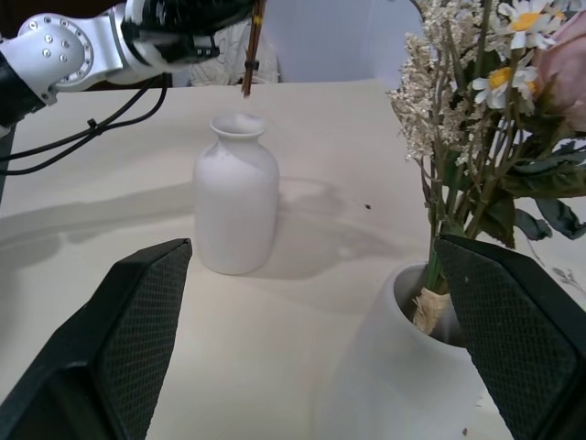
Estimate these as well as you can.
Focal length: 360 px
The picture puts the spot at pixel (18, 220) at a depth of thirty-eight centimetres.
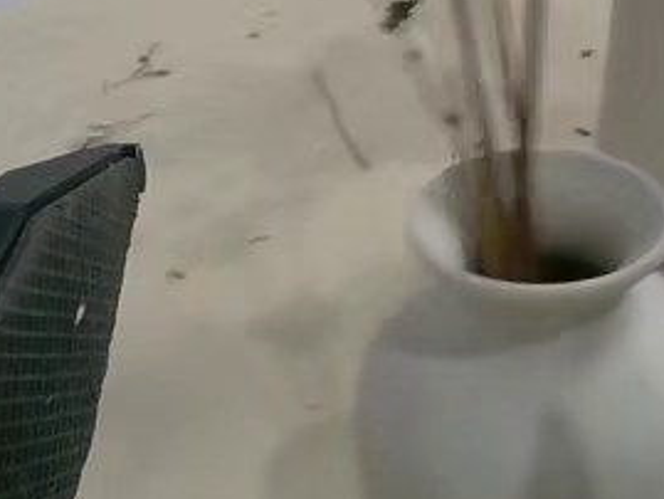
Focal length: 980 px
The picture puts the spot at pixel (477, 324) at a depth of eighteen centimetres.
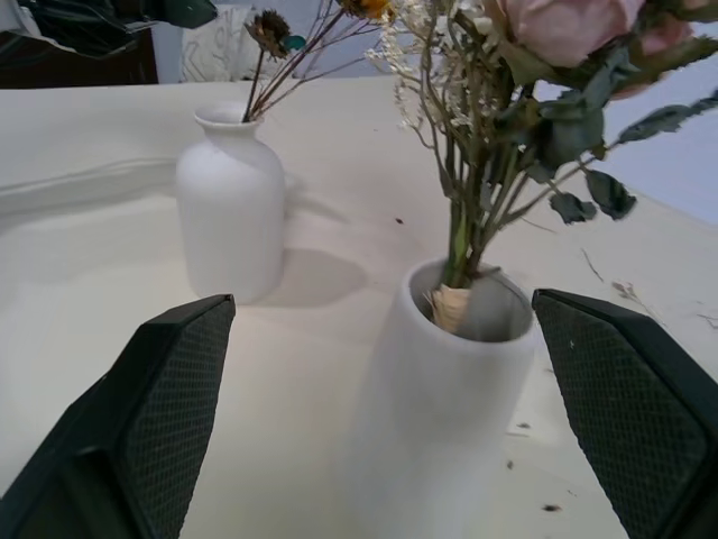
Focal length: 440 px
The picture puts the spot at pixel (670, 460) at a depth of six centimetres.
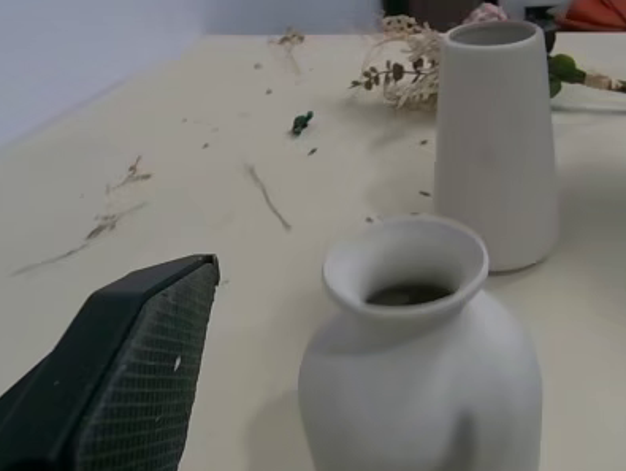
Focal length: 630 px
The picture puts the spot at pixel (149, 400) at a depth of eight centimetres.
